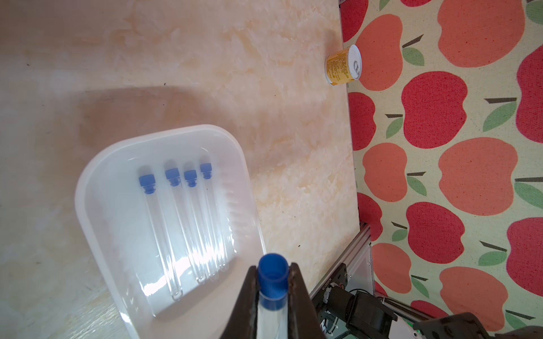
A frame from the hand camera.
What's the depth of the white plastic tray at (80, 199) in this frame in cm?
Judging by eye, the white plastic tray at (80, 199) is 14.8 centimetres from the camera.

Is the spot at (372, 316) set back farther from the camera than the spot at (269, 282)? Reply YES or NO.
YES

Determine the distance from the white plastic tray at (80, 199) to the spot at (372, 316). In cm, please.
The real-world distance between the white plastic tray at (80, 199) and the spot at (372, 316) is approximately 53.3 centimetres.

